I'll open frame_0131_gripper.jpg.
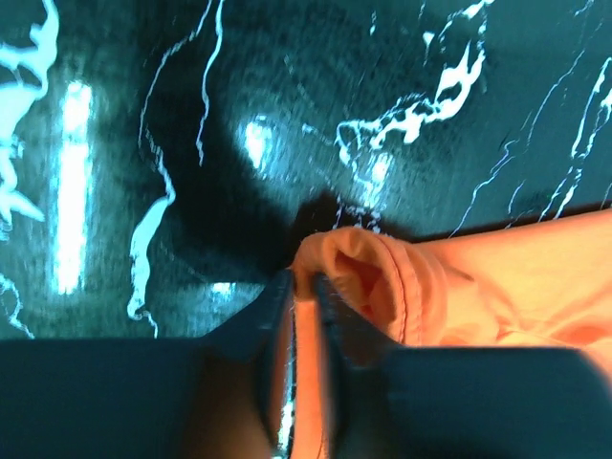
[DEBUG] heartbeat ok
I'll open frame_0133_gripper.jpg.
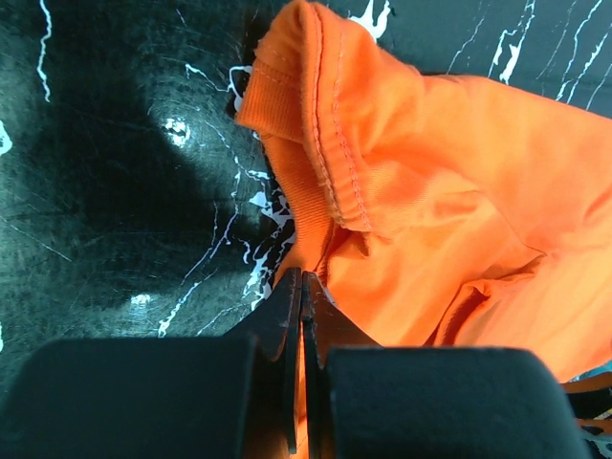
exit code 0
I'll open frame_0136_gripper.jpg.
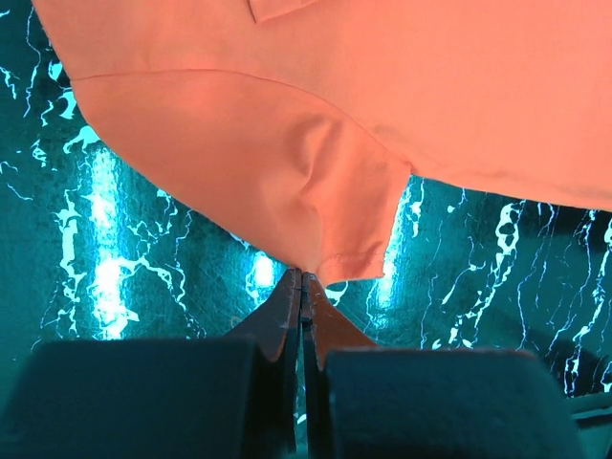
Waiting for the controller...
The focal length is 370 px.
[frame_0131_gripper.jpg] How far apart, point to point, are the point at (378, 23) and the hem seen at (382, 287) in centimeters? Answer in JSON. {"answer_cm": 9.0}
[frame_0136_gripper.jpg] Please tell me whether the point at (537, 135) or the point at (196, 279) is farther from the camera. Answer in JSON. {"answer": "point at (537, 135)"}
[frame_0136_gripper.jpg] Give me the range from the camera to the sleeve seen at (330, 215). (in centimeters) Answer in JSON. {"answer_cm": 23.0}
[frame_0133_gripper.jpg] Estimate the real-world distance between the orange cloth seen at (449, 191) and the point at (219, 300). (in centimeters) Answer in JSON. {"answer_cm": 10.2}
